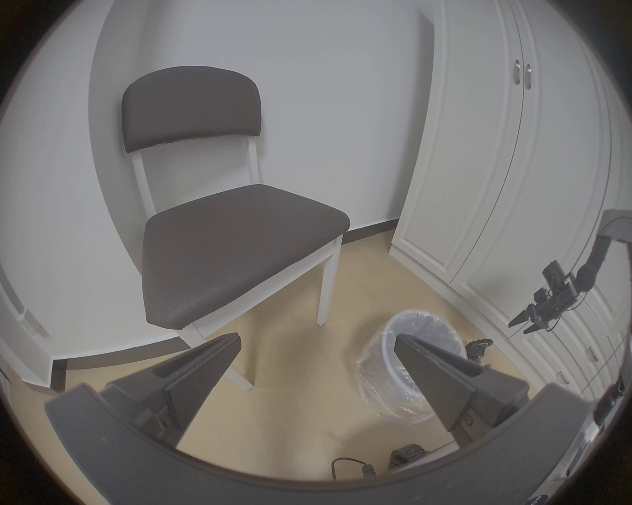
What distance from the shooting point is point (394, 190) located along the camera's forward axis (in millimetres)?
1058

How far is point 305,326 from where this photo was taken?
23.59 inches

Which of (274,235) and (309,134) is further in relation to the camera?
(309,134)

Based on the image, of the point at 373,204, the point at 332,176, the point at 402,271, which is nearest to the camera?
the point at 332,176

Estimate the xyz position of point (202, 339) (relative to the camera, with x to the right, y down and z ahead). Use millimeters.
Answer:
(-167, 128, 204)

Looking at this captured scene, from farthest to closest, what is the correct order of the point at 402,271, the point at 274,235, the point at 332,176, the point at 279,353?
the point at 402,271 > the point at 332,176 > the point at 279,353 > the point at 274,235

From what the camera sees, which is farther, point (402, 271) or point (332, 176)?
point (402, 271)

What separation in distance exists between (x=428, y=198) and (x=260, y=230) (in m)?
0.776

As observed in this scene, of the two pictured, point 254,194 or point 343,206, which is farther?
point 343,206

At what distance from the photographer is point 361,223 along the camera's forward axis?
42.12 inches

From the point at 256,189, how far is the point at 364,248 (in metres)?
0.778

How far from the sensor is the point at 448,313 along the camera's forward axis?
66.4 centimetres

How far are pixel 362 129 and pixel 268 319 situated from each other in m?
0.928

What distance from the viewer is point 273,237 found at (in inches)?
10.49

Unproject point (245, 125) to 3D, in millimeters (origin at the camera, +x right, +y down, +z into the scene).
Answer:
(-205, -372, 404)

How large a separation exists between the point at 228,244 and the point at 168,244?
116mm

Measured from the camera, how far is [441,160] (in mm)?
575

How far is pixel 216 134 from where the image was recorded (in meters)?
0.364

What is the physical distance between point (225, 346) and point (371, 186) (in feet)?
3.348

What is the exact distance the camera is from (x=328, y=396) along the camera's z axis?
0.409 metres

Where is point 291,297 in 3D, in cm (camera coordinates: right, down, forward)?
(-10.5, 19.1, 71.2)

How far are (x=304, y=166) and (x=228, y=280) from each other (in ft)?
2.006

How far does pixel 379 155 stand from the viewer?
81.7 centimetres
